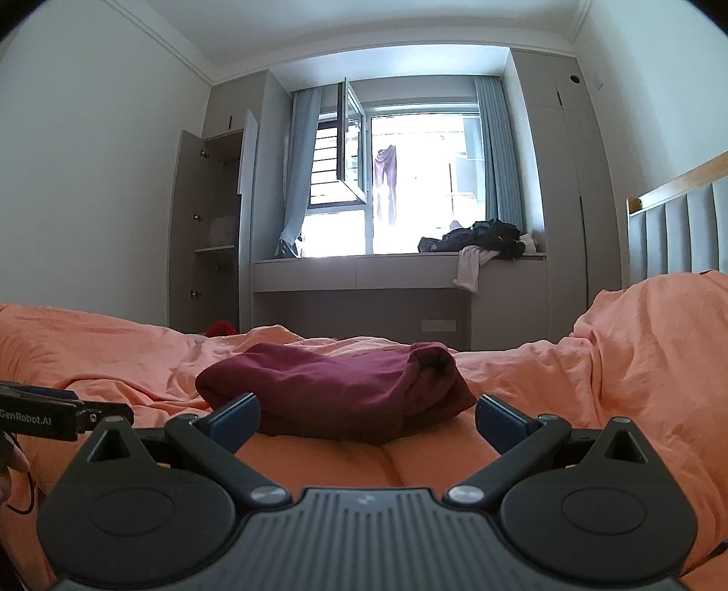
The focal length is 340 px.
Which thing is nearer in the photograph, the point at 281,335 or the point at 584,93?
the point at 281,335

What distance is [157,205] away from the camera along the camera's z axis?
1806 millimetres

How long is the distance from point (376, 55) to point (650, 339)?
2.563 metres

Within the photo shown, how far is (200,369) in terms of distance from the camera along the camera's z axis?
2.093 ft

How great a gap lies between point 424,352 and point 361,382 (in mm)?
59

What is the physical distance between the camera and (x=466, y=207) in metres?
2.687

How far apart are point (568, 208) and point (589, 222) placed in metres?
0.160

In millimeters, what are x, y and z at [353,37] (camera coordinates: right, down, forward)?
(-112, -2095, 1870)

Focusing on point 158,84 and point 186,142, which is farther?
point 186,142

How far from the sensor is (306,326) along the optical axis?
255.3 cm

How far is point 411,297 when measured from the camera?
7.966 feet

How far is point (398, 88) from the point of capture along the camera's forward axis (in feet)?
7.770

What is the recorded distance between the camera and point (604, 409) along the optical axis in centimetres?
33.5

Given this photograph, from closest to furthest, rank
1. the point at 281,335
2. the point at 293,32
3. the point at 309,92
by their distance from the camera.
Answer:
1. the point at 281,335
2. the point at 293,32
3. the point at 309,92

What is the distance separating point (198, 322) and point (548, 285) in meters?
2.359

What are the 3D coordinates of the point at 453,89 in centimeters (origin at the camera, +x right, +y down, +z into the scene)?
(70.6, -191.3, 228.6)

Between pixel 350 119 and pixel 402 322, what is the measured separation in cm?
159.3

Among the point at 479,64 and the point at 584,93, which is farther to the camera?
the point at 479,64

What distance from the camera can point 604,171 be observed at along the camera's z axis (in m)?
1.644

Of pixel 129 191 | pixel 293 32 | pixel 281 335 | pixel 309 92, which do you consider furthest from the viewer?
pixel 309 92

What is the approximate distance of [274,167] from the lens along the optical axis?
231.6 cm

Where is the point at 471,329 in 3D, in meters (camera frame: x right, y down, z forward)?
(0.581, 0.063, 1.863)

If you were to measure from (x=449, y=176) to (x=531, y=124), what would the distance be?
41.16 inches
